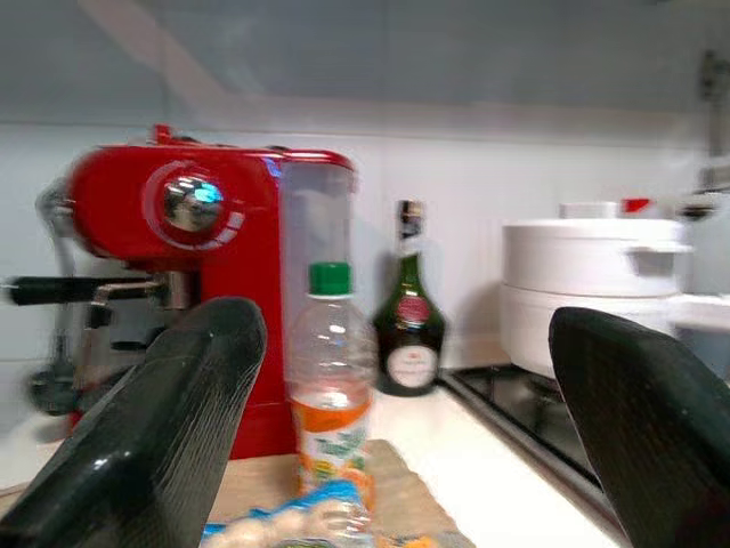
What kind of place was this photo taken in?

A kitchen counter

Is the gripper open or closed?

The gripper is open.

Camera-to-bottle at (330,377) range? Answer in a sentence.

I'd estimate 28.8 centimeters.

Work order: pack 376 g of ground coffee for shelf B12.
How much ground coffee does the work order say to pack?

376 g

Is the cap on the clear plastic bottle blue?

No, the cap on the clear plastic bottle is green.

